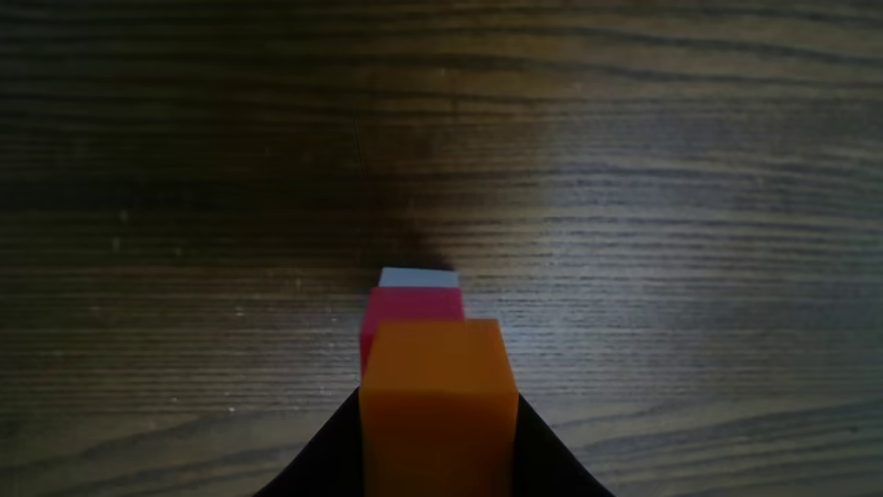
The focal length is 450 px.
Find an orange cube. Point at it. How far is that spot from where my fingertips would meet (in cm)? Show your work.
Where the fingertips would meet: at (432, 415), depth ≈ 9.6 cm
Orange cube: at (439, 392), depth ≈ 7.6 cm
Forward = object depth - fingertip depth = 7.6 - 9.6 = -2.0 cm
Right of the fingertips ≈ 0.1 cm
Down from the fingertips ≈ -1.1 cm
Total distance = √(forward² + right² + down²) = √((-2.0)² + 0.1² + (-1.1)²) = 2.3 cm
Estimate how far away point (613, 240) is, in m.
0.153
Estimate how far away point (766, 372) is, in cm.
16.9
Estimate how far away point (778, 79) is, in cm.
13.8
